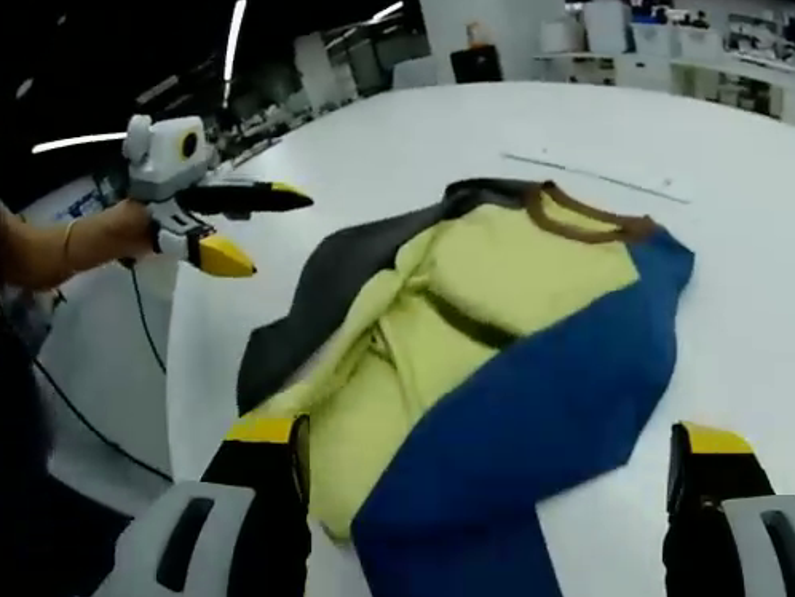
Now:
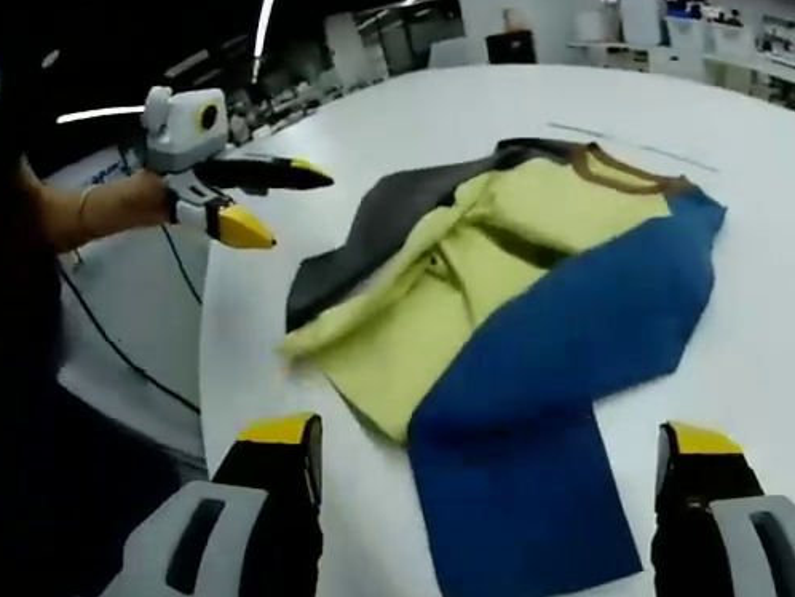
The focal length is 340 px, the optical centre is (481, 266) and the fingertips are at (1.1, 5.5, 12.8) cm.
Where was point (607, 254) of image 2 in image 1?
[558, 331]
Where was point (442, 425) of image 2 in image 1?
[385, 529]
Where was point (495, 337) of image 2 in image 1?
[440, 428]
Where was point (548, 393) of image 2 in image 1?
[493, 495]
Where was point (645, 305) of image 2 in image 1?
[599, 389]
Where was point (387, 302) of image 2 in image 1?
[329, 389]
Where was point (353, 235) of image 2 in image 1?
[296, 306]
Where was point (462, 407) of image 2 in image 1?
[407, 507]
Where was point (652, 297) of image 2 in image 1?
[607, 379]
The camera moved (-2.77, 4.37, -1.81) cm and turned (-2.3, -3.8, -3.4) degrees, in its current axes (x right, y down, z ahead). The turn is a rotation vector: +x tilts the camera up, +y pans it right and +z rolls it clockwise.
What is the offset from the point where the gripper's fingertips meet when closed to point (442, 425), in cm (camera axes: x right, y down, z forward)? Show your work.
In image 1: (385, 529)
Lens distortion: too large to triangulate
Depth by eye ≈ 14.9 cm
Right of the camera ≈ -1.8 cm
Down from the camera ≈ 7.6 cm
From the fingertips = (right, down, depth) - fingertips = (-1.8, 7.6, 14.9) - (1.1, 5.5, 12.8) = (-2.9, 2.1, 2.1) cm
Between the fingers? no
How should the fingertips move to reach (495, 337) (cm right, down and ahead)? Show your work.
In image 1: (440, 428)
Lens distortion: too large to triangulate
Depth by eye ≈ 17.4 cm
Right of the camera = (x - centre x) * depth / focal length = (495 - 481) * 17.4 / 340 = 0.7 cm
Down from the camera = (y - centre y) * depth / focal length = (337 - 266) * 17.4 / 340 = 3.6 cm
From the fingertips = (right, down, depth) - fingertips = (0.7, 3.6, 17.4) - (1.1, 5.5, 12.8) = (-0.4, -1.9, 4.6) cm
Between the fingers? no
